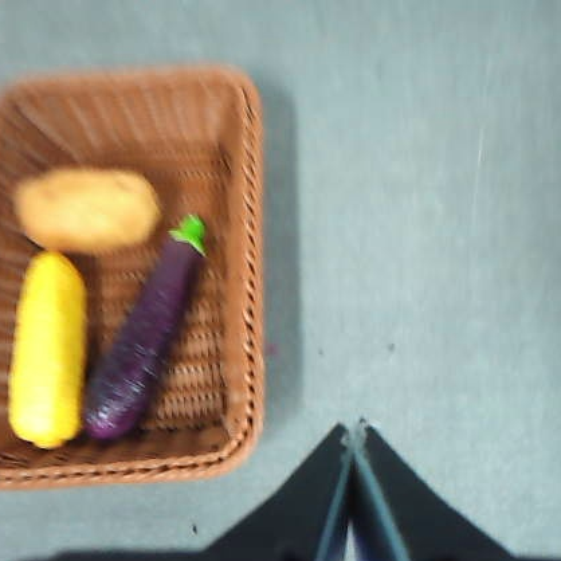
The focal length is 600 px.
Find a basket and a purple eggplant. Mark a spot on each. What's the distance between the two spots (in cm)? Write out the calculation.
Basket: pixel (243, 267), depth ≈ 40.8 cm
Purple eggplant: pixel (144, 340), depth ≈ 40.8 cm
Gap across the image ≈ 8.2 cm
Depth gap = 40.8 − 40.8 = 0.0 cm
Straight-line distance = √(gap across the image² + depth gap²) = √(8.2² + 0.0²) = 8.2 cm
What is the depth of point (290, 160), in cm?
50.3
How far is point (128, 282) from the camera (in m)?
0.459
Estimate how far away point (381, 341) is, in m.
0.461
